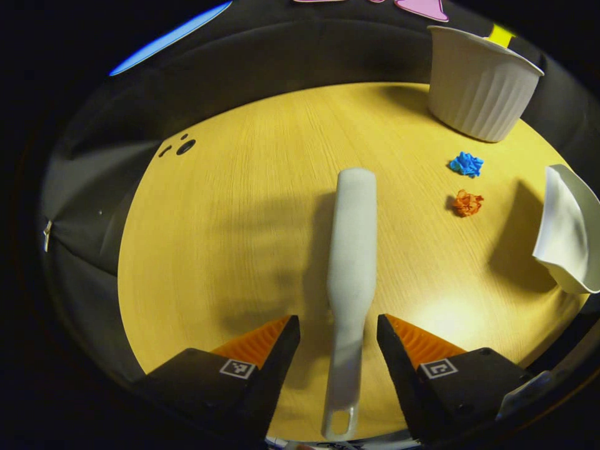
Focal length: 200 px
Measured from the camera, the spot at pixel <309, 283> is 17.7 cm away.
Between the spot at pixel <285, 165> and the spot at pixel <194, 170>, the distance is 16.1 cm.
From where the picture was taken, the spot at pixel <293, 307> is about 17.0 cm away.
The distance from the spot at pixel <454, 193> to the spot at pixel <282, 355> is 24.5 cm.
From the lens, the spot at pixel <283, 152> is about 24.9 cm away.
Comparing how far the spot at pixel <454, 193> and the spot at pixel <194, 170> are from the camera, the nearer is the spot at pixel <454, 193>.
